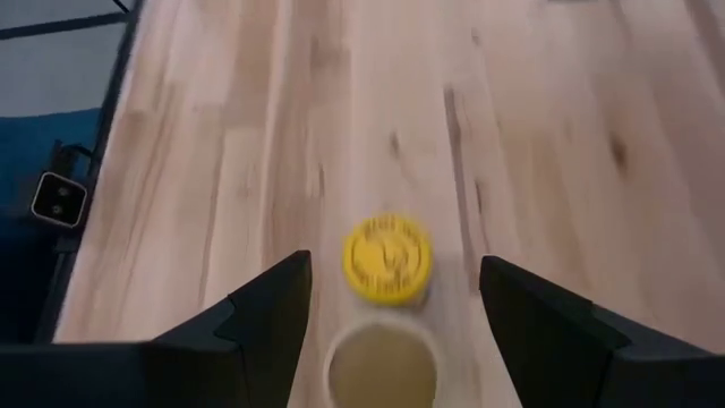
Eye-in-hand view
further back: the yellow-lidded jar @ 386,255 or the point at 129,330:
The point at 129,330.
further back: the point at 11,110 or the point at 564,87:
The point at 11,110.
further back: the point at 369,299 or the point at 58,70:
The point at 58,70.
